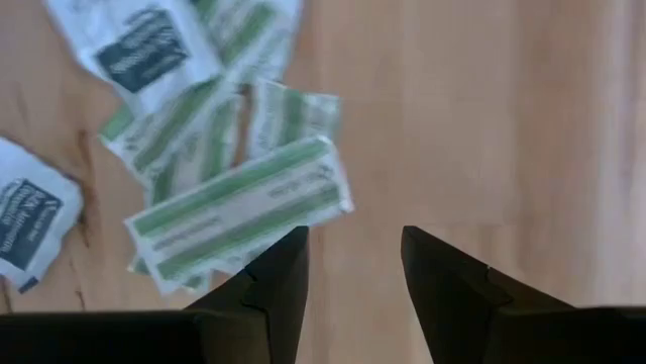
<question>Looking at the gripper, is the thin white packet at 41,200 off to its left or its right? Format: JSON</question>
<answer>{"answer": "left"}</answer>
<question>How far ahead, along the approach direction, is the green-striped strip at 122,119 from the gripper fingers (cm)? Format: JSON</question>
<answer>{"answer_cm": 3.8}</answer>
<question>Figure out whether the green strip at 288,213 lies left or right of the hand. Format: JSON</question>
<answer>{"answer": "left"}</answer>
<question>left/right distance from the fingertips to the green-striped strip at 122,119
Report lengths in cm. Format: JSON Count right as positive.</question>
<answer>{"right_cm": -9.6}</answer>
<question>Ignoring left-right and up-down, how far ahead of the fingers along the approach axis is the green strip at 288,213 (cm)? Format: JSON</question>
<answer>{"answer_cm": 2.7}</answer>
